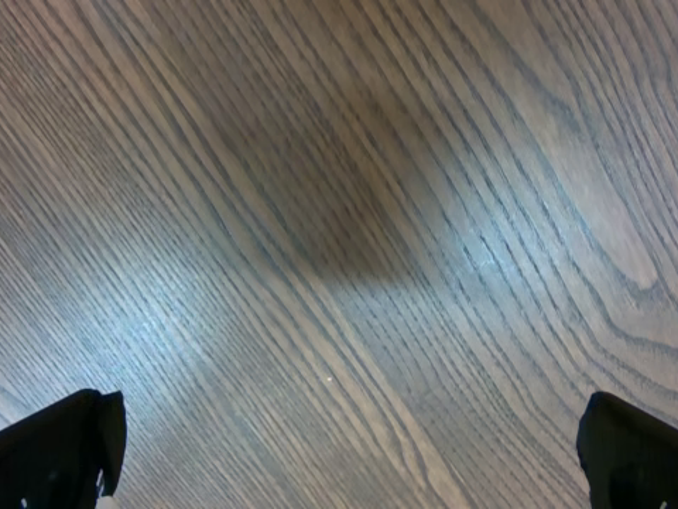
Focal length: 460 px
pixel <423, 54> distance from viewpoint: 18.0 cm
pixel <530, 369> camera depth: 21.2 cm
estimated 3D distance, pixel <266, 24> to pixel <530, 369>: 18.8 cm
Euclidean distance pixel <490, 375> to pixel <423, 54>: 14.4 cm
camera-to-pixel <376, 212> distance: 19.6 cm
